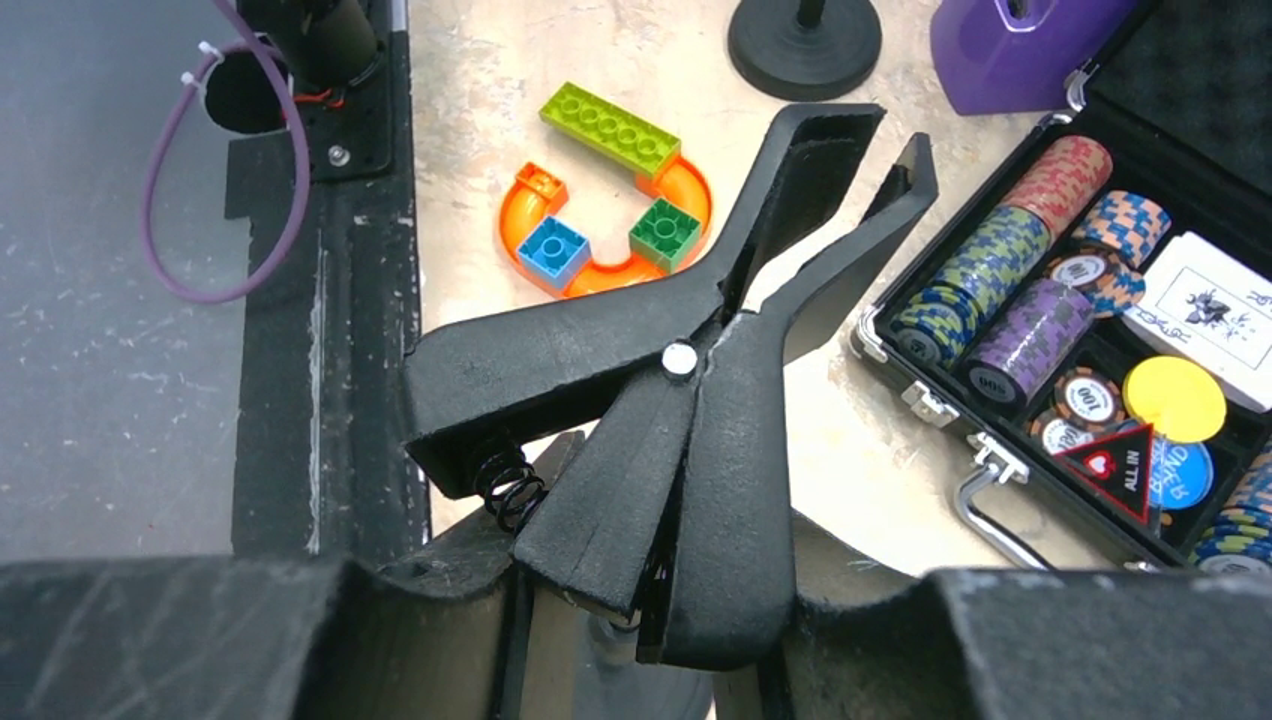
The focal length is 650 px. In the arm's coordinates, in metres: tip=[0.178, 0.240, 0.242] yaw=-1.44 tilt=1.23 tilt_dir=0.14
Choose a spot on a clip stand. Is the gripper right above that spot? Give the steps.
Clip stand: pixel (806, 44)
Where the gripper would land: (639, 484)
Error right in the picture ≈ 0.109 m
Error up in the picture ≈ 0.357 m
Picture right, in the arm's axes = (cos(yaw), sin(yaw)) = (cos(-1.44), sin(-1.44)) = (0.130, -0.991)
Picture up, in the arm's axes = (-sin(yaw), cos(yaw)) = (0.991, 0.130)
Move = error right × picture right + error up × picture up = 0.109 × (0.130, -0.991) + 0.357 × (0.991, 0.130) = (0.368, -0.062) m
Goal = tip + move = (0.178, 0.240) + (0.368, -0.062) = (0.546, 0.178) m
Length of the move = √(0.368² + (-0.062)²) = 0.373 m
Lined up (within 0.02 m)? 0.373 ≥ 0.02, so no
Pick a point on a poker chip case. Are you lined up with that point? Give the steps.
Poker chip case: pixel (1167, 93)
Where the gripper would land: (639, 484)
Error right in the picture ≈ 0.307 m
Error up in the picture ≈ 0.266 m
Picture right, in the arm's axes = (cos(yaw), sin(yaw)) = (cos(-1.44), sin(-1.44)) = (0.130, -0.991)
Picture up, in the arm's axes = (-sin(yaw), cos(yaw)) = (0.991, 0.130)
Move = error right × picture right + error up × picture up = 0.307 × (0.130, -0.991) + 0.266 × (0.991, 0.130) = (0.304, -0.270) m
Goal = tip + move = (0.178, 0.240) + (0.304, -0.270) = (0.482, -0.030) m
Length of the move = √(0.304² + (-0.270)²) = 0.407 m
Lined up (within 0.02 m)? 0.407 ≥ 0.02, so no
